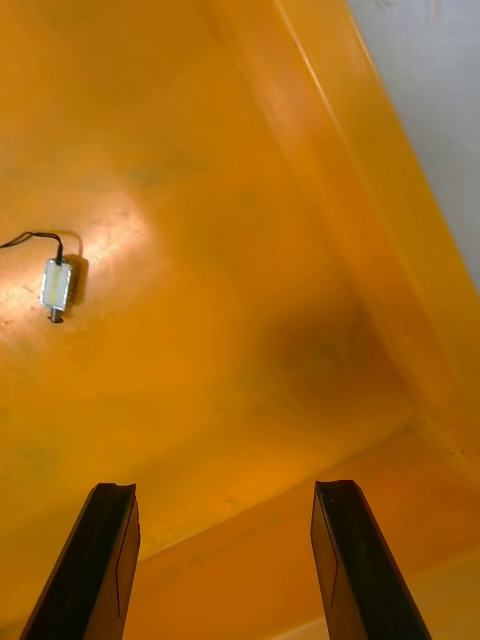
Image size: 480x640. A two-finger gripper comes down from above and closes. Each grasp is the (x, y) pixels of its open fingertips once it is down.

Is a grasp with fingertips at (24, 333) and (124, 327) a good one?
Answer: No

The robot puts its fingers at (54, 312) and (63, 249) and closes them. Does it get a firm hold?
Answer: No

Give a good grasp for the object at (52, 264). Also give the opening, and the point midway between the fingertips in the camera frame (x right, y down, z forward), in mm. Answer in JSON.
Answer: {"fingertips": [[27, 272], [101, 293]], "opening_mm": 34, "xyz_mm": [-74, -12, 175]}

